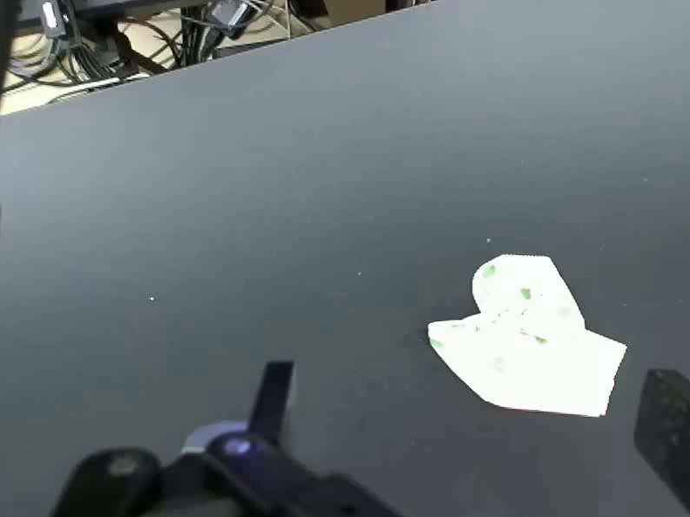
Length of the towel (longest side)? 7.0 inches
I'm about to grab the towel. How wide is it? 4.8 inches
